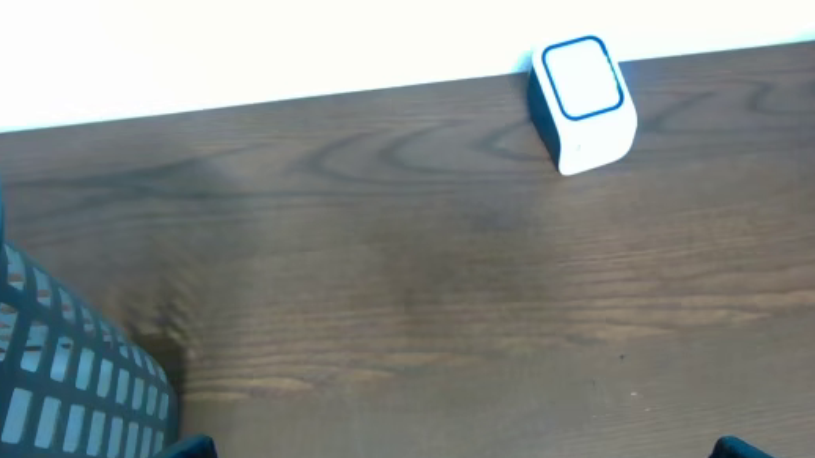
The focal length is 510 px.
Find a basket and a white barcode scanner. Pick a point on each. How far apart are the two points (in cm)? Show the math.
Basket: pixel (65, 409), depth ≈ 28.8 cm
White barcode scanner: pixel (582, 109), depth ≈ 52.3 cm
Offset across the image ≈ 43.2 cm
Depth offset = 52.3 - 28.8 = 23.5 cm
Straight-line distance = √(offset across the image² + depth offset²) = √(43.2² + 23.5²) = 49.2 cm
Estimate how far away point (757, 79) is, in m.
0.632
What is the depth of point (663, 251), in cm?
53.3
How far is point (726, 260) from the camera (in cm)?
52.9
